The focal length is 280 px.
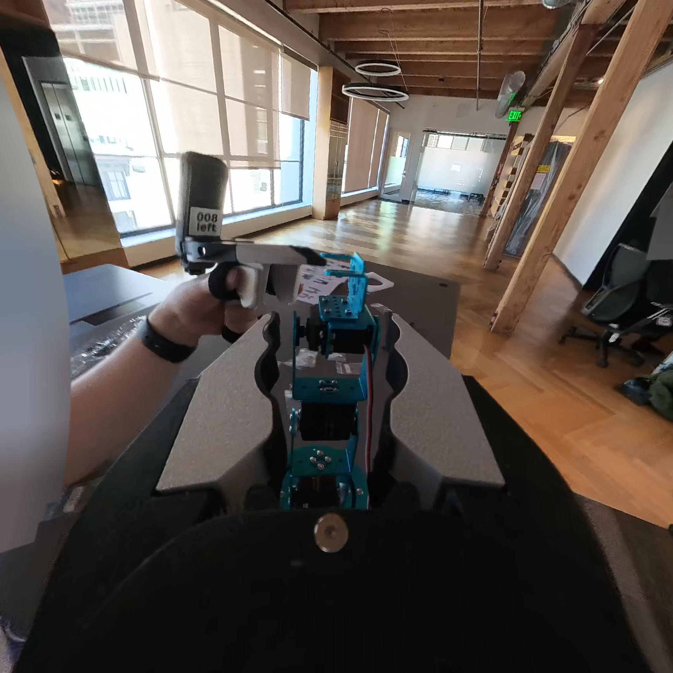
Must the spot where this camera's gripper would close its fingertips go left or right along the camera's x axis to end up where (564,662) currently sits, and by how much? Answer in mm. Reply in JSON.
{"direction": "right", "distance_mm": 32}

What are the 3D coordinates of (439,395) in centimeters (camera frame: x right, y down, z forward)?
(3.0, 1.8, 8.4)

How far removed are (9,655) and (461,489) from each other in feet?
1.420

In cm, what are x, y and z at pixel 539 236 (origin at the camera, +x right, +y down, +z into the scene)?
(175.8, -86.8, 244.0)

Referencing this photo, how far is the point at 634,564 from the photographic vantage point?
1.305 m

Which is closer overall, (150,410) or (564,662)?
(564,662)

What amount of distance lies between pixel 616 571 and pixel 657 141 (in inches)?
206.38

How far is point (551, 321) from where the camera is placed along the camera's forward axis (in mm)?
3391

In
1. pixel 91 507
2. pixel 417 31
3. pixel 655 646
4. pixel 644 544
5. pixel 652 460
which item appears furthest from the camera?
pixel 417 31

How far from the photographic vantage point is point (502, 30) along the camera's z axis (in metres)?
4.298

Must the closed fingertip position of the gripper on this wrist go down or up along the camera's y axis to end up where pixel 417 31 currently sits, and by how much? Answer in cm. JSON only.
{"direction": "up", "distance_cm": 499.7}

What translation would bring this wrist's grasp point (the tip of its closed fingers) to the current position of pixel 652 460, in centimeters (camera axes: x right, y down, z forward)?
(201.4, 80.5, 164.5)

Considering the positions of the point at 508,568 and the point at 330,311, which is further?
the point at 330,311

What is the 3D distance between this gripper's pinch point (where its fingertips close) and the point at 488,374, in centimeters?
258.7

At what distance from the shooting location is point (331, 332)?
177mm

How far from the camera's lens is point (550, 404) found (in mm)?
2144

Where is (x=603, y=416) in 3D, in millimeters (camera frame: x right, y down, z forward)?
(1977, 597, 2094)

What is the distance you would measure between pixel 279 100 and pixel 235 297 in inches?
249.02

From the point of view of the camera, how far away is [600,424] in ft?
6.619

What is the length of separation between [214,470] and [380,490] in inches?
14.83

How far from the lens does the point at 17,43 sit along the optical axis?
1882 mm

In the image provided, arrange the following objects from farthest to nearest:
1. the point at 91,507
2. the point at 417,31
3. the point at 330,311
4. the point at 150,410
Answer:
the point at 417,31
the point at 150,410
the point at 330,311
the point at 91,507

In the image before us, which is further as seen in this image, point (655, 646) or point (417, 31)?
point (417, 31)

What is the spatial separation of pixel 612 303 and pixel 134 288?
3.808 metres

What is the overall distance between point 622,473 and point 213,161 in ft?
8.303

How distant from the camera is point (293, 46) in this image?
454.5cm

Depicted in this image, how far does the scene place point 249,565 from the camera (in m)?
0.046
